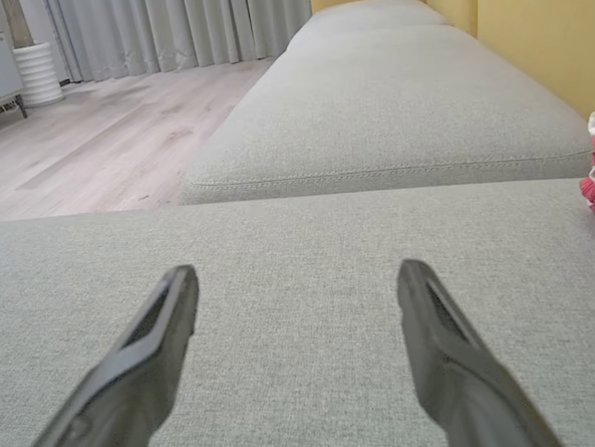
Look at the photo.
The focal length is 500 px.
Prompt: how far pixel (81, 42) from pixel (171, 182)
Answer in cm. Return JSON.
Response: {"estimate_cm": 277.6}

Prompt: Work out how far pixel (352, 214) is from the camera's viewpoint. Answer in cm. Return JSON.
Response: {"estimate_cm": 39.1}

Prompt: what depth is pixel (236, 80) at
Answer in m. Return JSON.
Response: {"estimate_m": 3.018}

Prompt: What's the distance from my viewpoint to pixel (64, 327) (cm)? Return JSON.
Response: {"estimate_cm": 29.8}

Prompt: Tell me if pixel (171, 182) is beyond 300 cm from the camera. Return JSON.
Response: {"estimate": false}

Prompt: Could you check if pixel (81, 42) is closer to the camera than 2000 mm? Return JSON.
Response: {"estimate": false}

